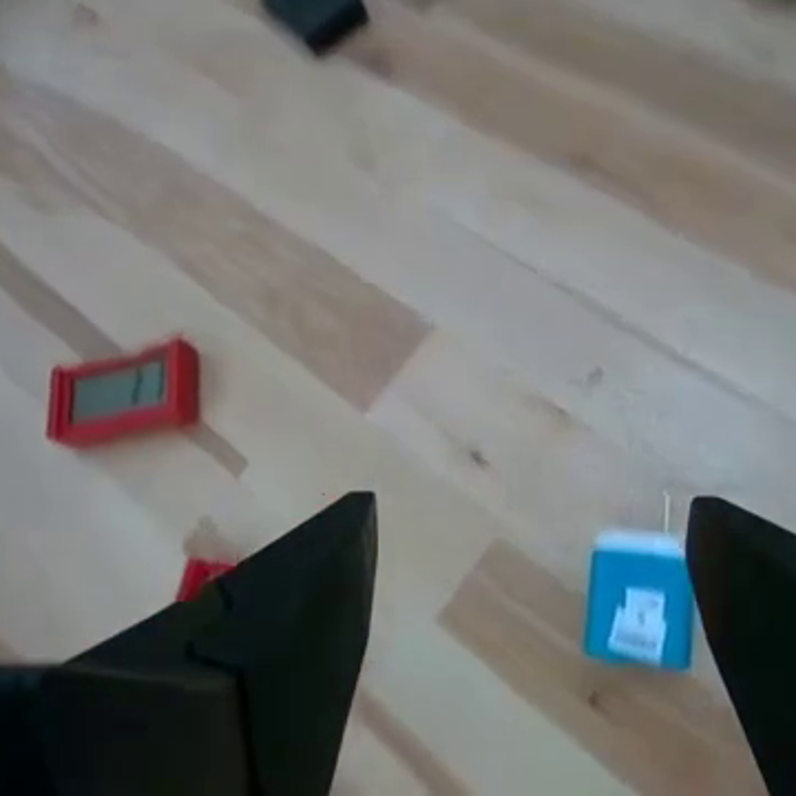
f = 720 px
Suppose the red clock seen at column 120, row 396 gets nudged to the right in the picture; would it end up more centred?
yes
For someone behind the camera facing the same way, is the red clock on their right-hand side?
no
